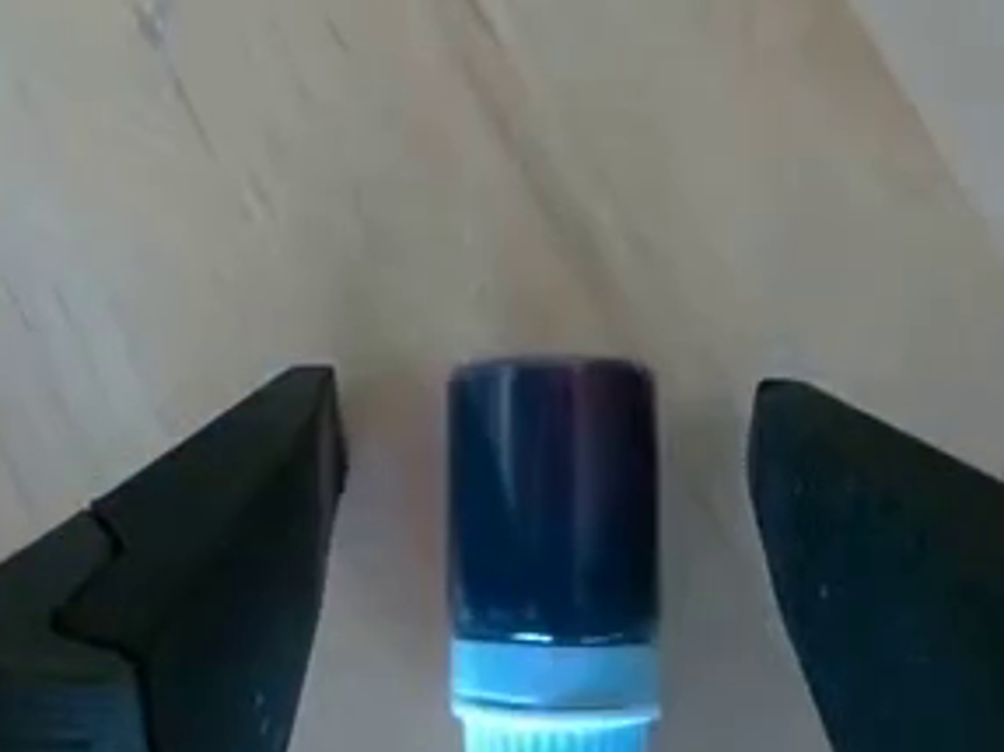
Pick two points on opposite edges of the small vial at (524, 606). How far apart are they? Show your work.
Physical span ≈ 1.7 cm
Edge pixels: (453, 606), (655, 606)
Apparent span = 655 - 453 = 202 px
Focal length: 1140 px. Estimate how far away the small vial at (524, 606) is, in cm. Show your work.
Depth = focal length * physical span / apparent span = 1140 * 1.7 / 202 = 9.6 cm
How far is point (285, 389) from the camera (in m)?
0.101
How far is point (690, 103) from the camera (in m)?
0.123
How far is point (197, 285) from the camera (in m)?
0.112
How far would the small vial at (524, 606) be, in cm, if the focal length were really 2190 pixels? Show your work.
Depth = focal length * physical span / apparent span = 2190 * 1.7 / 202 = 18.4 cm
